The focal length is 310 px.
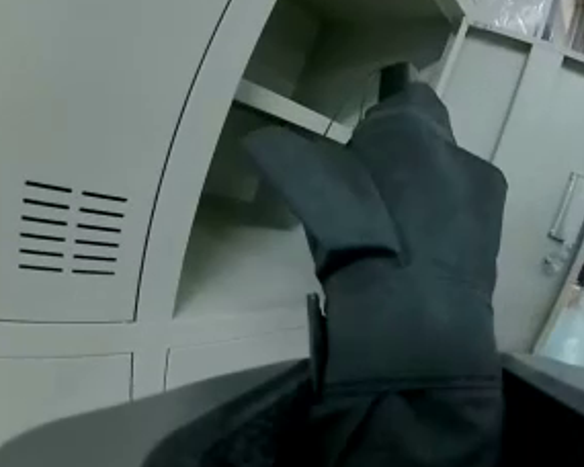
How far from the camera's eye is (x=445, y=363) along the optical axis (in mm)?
83

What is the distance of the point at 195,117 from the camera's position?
0.212 m

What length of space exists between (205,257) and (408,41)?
0.441 meters

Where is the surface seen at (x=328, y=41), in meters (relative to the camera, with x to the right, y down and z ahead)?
(0.056, -0.401, 0.584)

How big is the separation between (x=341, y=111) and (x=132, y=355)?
478mm

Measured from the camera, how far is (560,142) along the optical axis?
0.872 feet

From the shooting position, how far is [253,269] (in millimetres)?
418

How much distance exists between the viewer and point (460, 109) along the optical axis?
331 millimetres

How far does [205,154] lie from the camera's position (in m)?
0.228

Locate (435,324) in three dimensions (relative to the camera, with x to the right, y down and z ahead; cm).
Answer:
(4.3, 3.0, 8.8)

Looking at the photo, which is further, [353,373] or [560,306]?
[560,306]

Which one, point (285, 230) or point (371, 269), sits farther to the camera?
point (285, 230)

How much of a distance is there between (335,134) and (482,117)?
0.189 m

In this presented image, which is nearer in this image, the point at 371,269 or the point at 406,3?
the point at 371,269

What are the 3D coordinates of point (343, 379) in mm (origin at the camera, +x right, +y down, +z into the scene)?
(14, 46, 94)

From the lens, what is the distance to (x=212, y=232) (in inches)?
19.32

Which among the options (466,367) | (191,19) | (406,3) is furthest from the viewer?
(406,3)

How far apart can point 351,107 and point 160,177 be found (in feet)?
1.304

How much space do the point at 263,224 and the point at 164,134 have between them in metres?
0.421

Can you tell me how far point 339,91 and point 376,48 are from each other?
0.107 m

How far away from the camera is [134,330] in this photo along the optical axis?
0.254 metres

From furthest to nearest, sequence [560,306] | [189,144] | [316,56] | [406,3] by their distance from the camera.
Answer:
[316,56]
[406,3]
[560,306]
[189,144]

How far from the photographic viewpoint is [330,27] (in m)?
0.583
